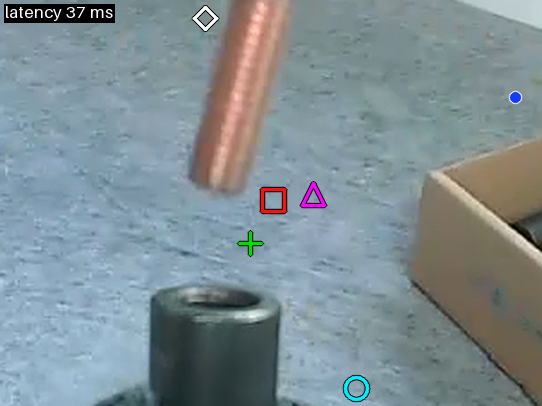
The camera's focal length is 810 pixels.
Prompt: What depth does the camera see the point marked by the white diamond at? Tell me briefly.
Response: About 54.3 cm from the camera.

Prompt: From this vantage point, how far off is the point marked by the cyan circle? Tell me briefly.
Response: Depth: 27.4 cm.

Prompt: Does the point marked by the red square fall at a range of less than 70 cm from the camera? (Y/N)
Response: Y

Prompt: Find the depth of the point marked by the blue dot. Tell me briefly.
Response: Roughly 44.7 cm from the viewpoint.

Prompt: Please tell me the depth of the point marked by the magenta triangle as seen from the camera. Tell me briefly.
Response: About 37.2 cm from the camera.

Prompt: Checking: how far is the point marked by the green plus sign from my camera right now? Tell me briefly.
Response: 34.2 cm or so.

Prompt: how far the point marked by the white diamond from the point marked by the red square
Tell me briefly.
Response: Just about 21.7 cm.

